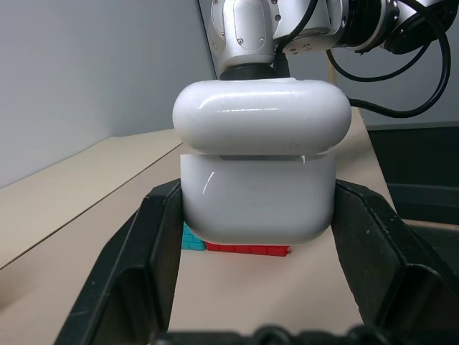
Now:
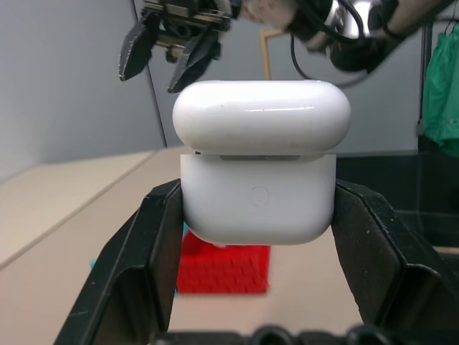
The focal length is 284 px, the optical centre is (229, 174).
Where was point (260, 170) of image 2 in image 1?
moved
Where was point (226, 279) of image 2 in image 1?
hidden
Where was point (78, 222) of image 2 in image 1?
[135, 186]
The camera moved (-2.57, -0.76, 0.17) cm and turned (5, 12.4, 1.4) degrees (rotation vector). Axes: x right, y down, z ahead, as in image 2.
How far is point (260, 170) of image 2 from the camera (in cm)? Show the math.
Same point in image 1: it moved, so can't triangulate
Depth by eye ~ 8.6 cm
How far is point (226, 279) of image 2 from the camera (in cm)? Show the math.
Same point in image 1: hidden, so can't triangulate
Depth by eye ~ 21.3 cm
